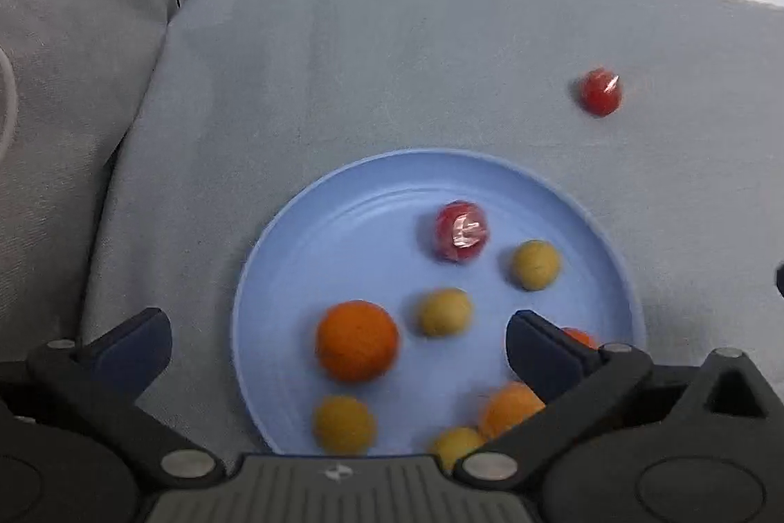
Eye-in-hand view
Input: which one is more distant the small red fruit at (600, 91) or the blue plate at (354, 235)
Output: The small red fruit.
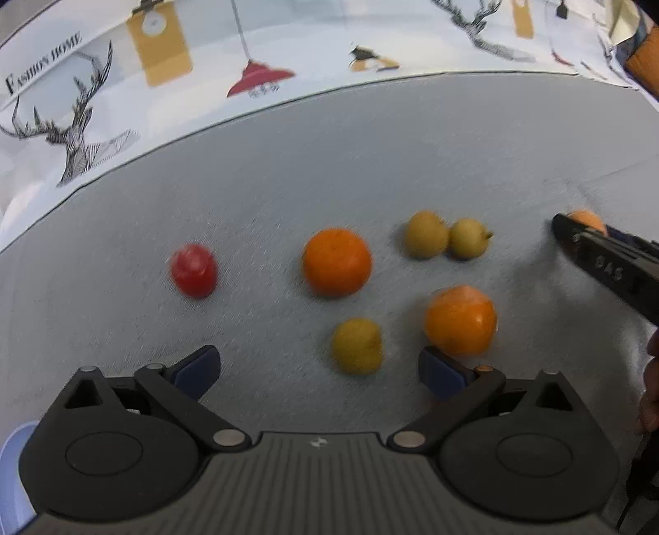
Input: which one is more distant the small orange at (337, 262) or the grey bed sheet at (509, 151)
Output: The grey bed sheet.
